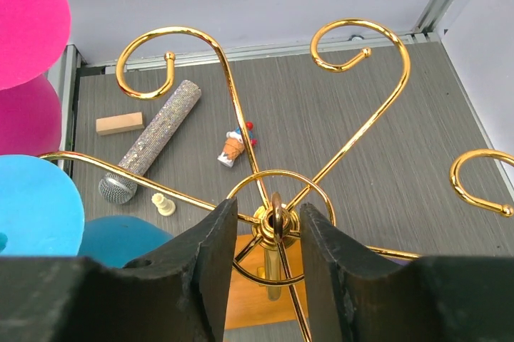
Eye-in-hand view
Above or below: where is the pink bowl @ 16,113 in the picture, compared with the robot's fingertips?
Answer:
above
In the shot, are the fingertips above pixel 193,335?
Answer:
yes
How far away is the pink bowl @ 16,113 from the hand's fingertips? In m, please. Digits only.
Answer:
0.146
